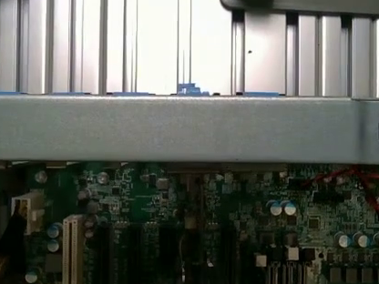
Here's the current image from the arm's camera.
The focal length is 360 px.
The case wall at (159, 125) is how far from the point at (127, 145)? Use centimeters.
0.9 centimeters
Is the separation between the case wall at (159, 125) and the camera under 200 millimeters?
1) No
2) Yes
2
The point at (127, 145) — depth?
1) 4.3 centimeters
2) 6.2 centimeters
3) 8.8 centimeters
3
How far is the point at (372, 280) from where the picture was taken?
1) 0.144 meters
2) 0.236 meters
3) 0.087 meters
2
